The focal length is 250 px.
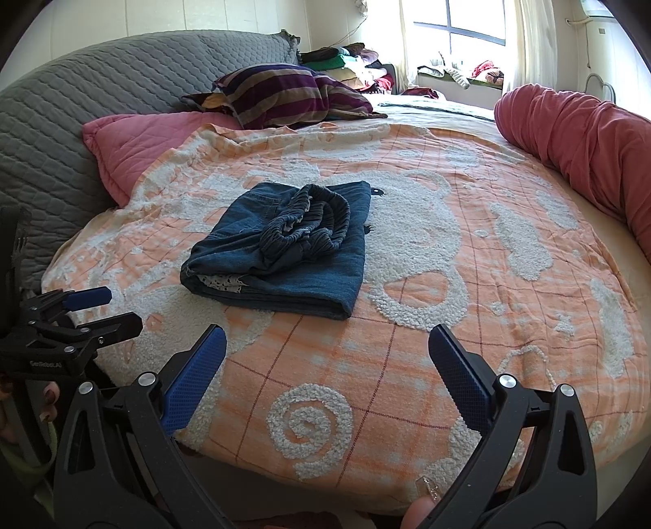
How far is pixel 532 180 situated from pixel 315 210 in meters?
0.541

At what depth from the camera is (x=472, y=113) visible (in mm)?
989

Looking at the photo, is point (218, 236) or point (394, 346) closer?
point (394, 346)

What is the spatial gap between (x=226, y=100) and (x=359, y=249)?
77.4 cm

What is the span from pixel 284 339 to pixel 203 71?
1141mm

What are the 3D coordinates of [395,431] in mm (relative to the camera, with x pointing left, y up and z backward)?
(-48, -117, -137)

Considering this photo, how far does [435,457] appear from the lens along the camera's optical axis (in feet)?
0.390

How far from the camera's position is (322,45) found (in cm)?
198.9

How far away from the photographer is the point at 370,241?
0.291m

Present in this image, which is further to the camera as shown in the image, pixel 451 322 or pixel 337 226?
pixel 337 226

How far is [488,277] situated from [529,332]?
0.266 feet

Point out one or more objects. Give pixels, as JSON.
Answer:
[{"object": "grey padded headboard", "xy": [81, 106]}]

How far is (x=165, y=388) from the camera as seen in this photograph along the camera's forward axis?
0.201 feet

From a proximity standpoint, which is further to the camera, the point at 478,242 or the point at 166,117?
the point at 166,117

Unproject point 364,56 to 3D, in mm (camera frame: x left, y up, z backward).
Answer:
(-347, 1814, -1666)

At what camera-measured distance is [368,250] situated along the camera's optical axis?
27.8cm

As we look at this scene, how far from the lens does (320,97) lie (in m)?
0.746

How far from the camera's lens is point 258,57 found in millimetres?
1063
